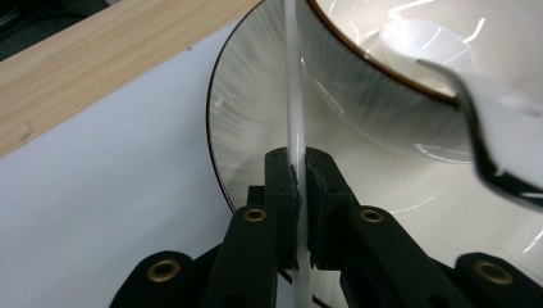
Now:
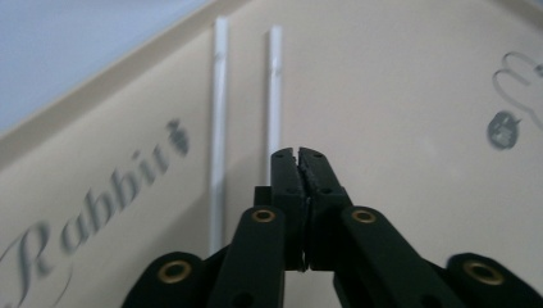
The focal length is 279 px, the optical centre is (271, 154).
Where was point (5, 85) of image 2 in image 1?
out of view
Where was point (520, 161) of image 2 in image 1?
out of view
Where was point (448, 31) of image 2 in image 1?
out of view
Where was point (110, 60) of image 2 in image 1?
out of view
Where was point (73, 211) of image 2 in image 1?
out of view
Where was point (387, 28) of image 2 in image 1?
out of view
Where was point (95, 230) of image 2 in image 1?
out of view
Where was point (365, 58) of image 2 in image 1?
out of view
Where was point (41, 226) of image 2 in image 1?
out of view
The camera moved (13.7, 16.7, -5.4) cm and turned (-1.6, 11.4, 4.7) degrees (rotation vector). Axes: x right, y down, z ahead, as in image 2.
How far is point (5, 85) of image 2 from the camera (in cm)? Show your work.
In image 1: out of view, so can't triangulate
Estimated depth: about 14.5 cm
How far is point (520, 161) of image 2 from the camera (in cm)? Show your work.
In image 1: out of view, so can't triangulate
Estimated depth: about 16.7 cm
